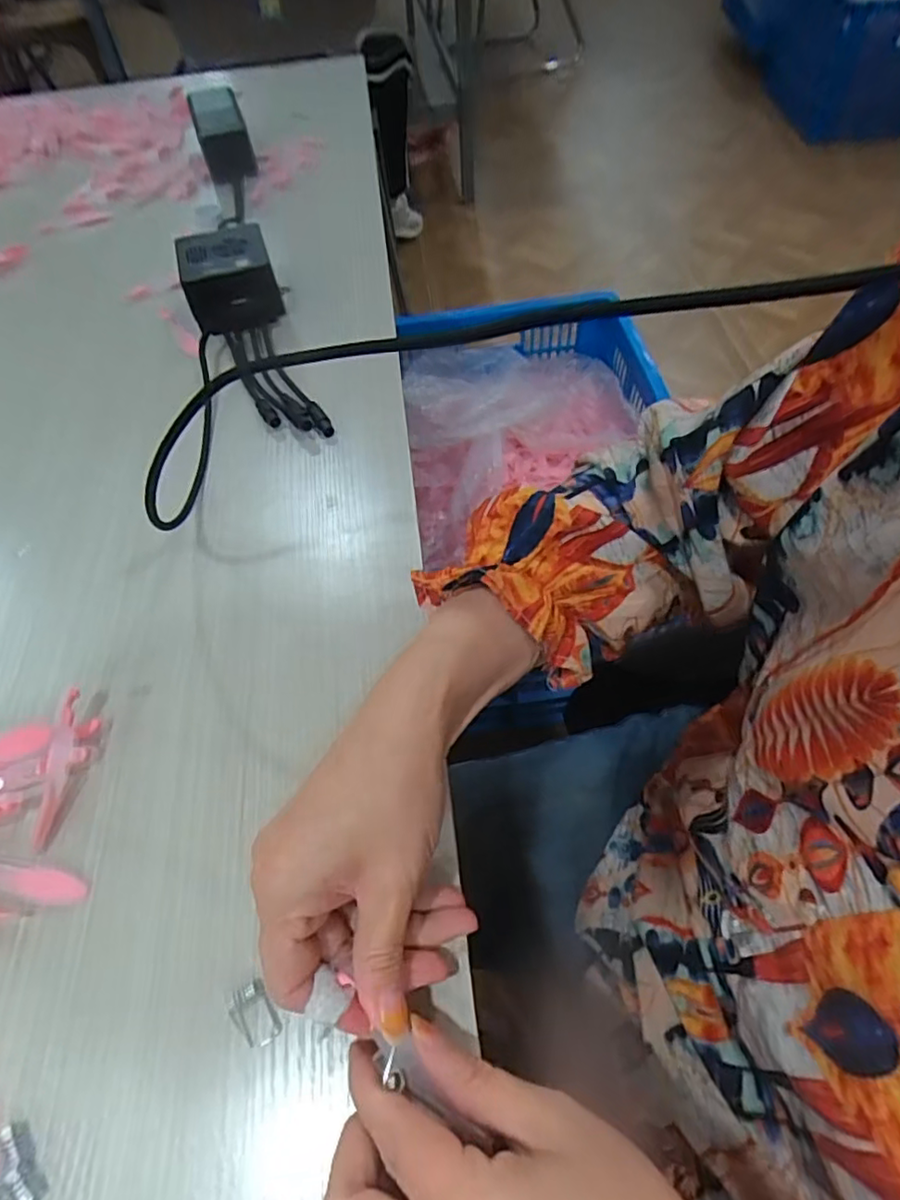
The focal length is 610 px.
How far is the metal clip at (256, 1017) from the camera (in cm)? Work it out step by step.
Edge pixels: (240, 987), (269, 1043)
Real size ≈ 2.6 cm
Size in the image = sqrt((269 - 240)^2 + (1043 - 987)^2) = 63 px
Distance = focal length * real size / size in the image = 610 * 2.6 / 63 = 25.2 cm
